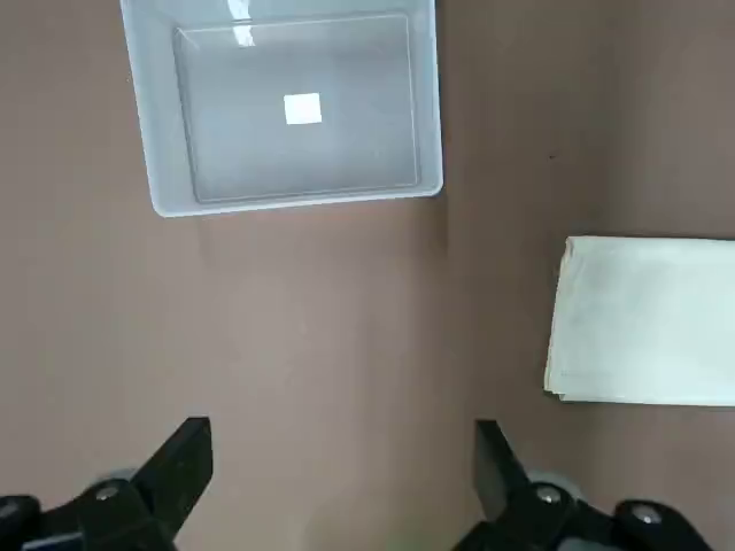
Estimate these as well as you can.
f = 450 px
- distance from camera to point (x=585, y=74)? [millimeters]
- about 570 mm
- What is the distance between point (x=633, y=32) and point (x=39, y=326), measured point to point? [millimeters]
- about 880 mm
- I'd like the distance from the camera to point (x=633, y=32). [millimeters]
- about 562 mm
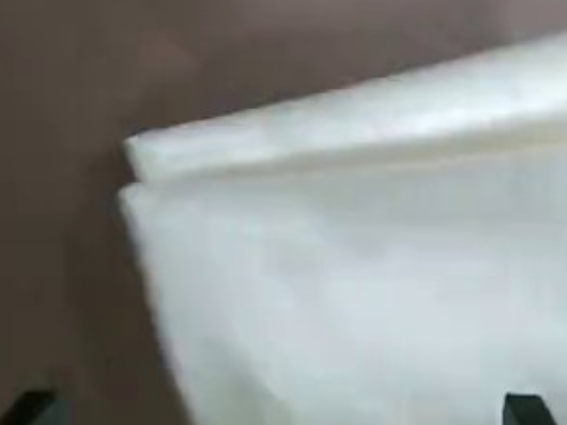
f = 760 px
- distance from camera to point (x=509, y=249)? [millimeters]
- about 231 mm
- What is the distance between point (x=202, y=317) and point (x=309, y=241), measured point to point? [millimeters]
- about 42 mm
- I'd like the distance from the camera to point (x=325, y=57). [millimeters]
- about 285 mm
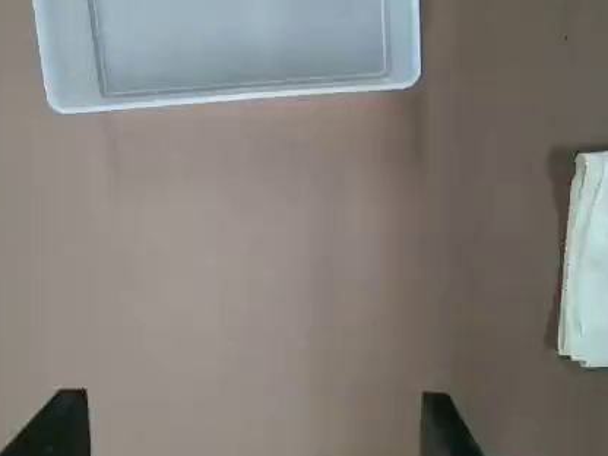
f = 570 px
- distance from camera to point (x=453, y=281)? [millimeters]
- about 620 mm
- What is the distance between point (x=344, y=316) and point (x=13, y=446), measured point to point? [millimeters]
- about 532 mm
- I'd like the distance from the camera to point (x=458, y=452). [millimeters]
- about 112 mm
